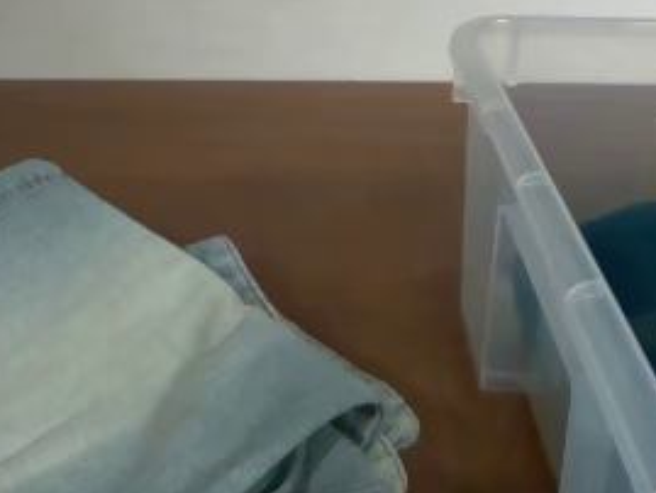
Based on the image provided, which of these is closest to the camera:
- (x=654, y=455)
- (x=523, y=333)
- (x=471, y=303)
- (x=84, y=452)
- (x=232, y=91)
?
(x=654, y=455)

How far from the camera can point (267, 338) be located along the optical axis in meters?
0.292

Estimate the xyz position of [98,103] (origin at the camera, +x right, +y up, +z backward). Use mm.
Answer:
(-167, 104, -564)

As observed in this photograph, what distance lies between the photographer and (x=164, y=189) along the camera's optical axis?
0.467 m

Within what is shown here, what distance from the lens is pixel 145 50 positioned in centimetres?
58.9

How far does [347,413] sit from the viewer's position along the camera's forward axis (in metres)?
0.259

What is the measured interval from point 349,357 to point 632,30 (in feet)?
0.613

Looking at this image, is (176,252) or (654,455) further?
(176,252)

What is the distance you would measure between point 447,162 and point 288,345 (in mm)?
255

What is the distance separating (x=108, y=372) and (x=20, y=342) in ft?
0.132

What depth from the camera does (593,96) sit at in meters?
0.354

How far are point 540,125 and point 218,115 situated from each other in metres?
0.260

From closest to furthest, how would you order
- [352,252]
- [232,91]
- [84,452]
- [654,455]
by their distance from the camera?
[654,455] → [84,452] → [352,252] → [232,91]

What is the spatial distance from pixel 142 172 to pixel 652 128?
0.287 m

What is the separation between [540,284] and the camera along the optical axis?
0.217 metres

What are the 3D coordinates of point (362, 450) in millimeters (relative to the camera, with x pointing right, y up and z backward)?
(10, -62, -249)

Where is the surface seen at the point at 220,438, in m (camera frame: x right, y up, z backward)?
(-0.034, -0.060, -0.253)

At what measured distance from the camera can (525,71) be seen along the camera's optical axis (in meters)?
0.345

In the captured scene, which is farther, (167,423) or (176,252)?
(176,252)

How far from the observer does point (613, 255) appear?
0.305m

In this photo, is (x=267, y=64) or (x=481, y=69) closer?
(x=481, y=69)

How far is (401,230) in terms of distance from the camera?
44.2 cm

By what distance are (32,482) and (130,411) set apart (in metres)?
0.044
